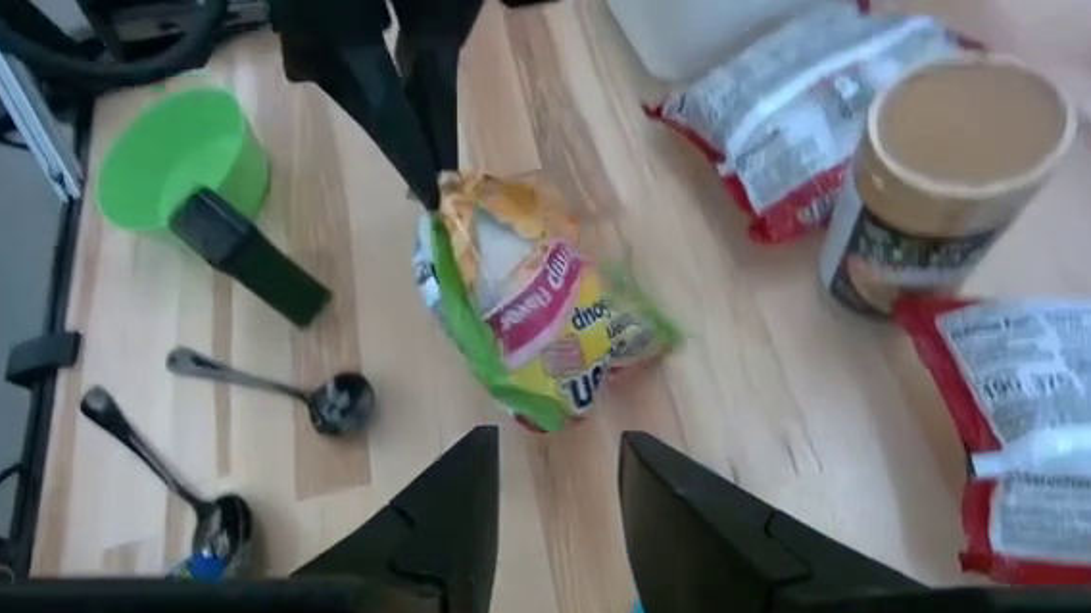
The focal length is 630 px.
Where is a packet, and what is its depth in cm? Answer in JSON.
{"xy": [1017, 354], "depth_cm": 22.5}
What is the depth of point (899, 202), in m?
0.212
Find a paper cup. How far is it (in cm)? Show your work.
Pixel: (970, 125)
Edges: (866, 129), (998, 235)
Size in the image = sqrt((998 - 866)^2 + (235 - 129)^2) = 169 px
True size: about 6.0 cm
Distance = focal length * true size / size in the image = 630 * 6.0 / 169 = 22.4 cm
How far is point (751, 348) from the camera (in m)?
0.308
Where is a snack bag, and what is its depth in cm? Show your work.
Pixel: (552, 323)
Edges: (461, 350), (575, 244)
Size in the image = sqrt((575 - 461)^2 + (350 - 244)^2) = 156 px
True size: about 5.8 cm
Distance = focal length * true size / size in the image = 630 * 5.8 / 156 = 23.4 cm
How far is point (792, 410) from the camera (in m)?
0.292
